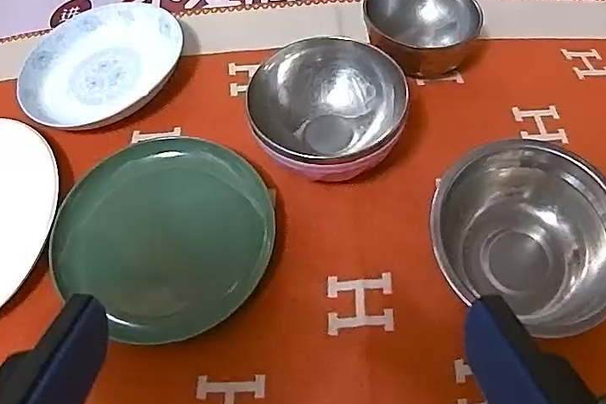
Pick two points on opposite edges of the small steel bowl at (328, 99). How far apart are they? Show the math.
Actual size ≈ 12.0 cm
Edge pixels: (246, 100), (407, 100)
Apparent size = 407 - 246 = 161 px
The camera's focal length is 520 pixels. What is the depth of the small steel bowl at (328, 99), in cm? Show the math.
Depth = focal length * actual size / apparent size = 520 * 12.0 / 161 = 38.8 cm
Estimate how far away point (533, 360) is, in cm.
9.1
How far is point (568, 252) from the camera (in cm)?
34.2
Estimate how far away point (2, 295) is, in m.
0.348
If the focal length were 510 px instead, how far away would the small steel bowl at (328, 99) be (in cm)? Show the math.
Depth = focal length * actual size / apparent size = 510 * 12.0 / 161 = 38.0 cm
